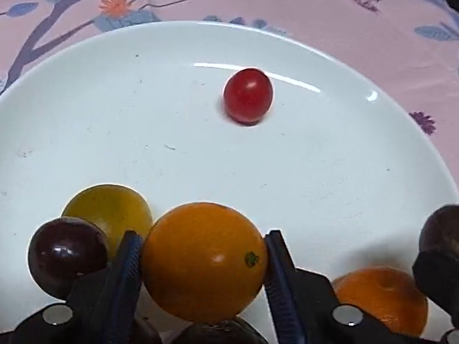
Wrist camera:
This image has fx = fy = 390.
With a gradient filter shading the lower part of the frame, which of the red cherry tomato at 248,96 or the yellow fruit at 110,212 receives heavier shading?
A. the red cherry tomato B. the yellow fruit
B.
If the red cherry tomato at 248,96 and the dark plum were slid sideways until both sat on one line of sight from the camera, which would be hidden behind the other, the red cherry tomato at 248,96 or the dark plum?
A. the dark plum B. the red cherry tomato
B.
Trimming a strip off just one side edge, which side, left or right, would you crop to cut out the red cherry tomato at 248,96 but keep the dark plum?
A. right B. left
A.
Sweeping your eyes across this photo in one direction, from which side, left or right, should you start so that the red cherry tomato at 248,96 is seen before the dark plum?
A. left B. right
B.
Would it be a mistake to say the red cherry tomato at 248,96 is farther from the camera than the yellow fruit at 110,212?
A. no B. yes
A.
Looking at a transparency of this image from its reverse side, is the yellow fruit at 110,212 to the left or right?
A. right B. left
A.
